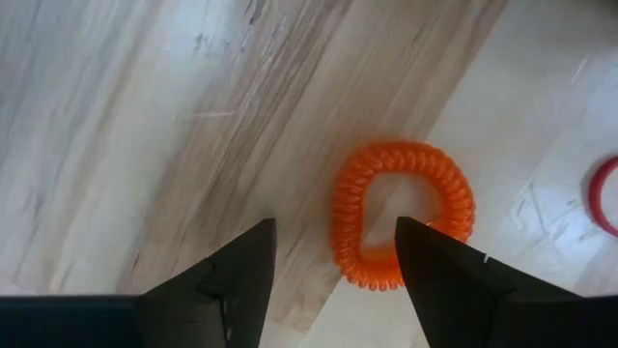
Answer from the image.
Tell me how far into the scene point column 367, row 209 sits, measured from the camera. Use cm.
~11.1cm
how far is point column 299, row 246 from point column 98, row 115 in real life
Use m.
~0.077m
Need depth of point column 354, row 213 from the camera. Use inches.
~4.2in
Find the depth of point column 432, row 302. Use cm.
~8.2cm
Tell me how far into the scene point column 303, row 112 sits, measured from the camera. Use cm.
~10.0cm
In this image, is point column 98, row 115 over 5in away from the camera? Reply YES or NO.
NO
